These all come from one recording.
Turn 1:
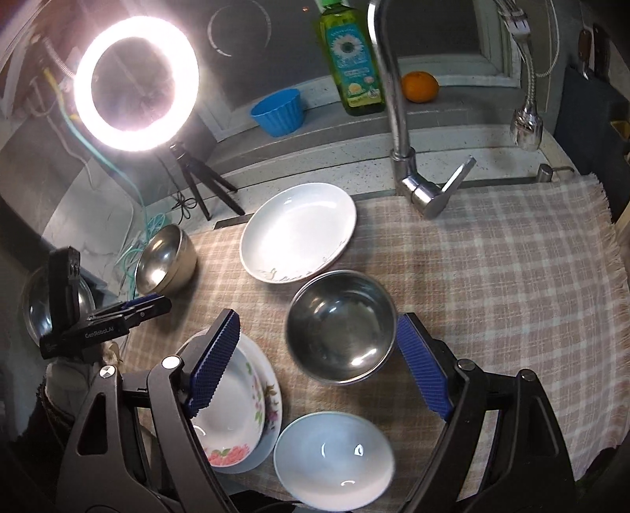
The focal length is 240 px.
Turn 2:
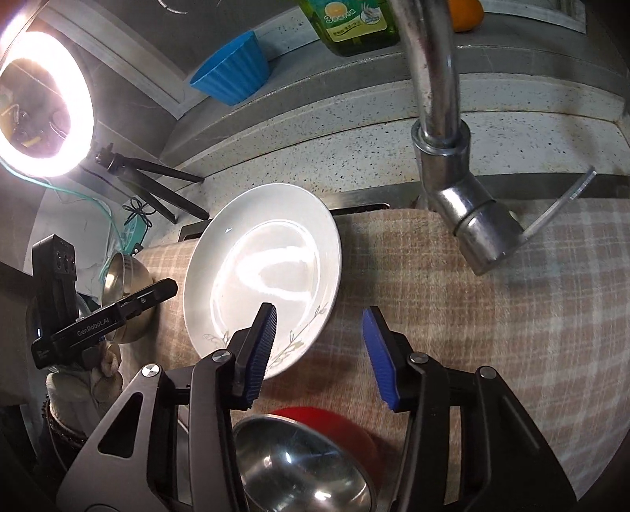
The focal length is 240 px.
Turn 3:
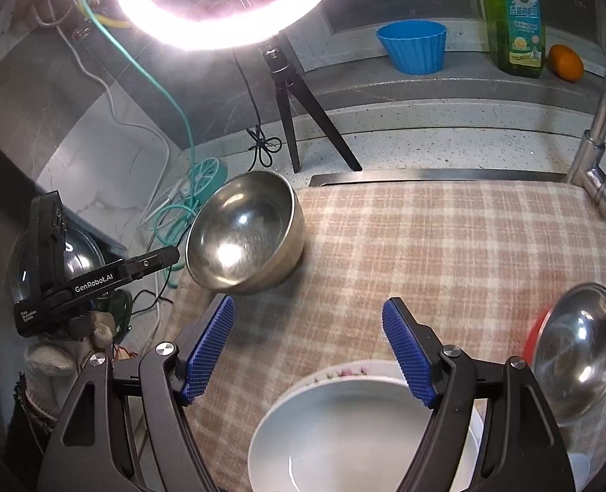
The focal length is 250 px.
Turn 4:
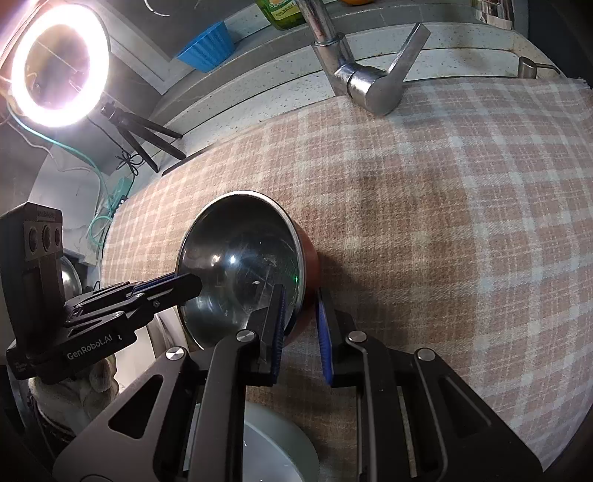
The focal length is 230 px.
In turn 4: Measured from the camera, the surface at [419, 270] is 137 mm away.
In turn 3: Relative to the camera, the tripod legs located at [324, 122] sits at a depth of 301 mm.
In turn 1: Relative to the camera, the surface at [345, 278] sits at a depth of 240 mm.
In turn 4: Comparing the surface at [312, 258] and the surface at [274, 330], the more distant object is the surface at [312, 258].
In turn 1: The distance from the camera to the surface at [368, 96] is 362 mm.
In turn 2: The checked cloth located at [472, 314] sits 135 mm from the camera.
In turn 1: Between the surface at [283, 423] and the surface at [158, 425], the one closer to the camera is the surface at [158, 425].
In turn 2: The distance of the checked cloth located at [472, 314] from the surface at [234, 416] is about 228 mm.
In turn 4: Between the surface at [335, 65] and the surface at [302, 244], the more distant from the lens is the surface at [335, 65].
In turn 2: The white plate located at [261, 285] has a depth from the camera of 224 mm.
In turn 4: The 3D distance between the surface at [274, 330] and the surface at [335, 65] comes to 231 mm.
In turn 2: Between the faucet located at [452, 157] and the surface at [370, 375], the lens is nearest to the faucet located at [452, 157].
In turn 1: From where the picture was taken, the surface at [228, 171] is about 530 mm away.
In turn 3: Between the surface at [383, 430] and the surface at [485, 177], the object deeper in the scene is the surface at [485, 177].
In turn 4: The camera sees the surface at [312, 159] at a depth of 205 mm.
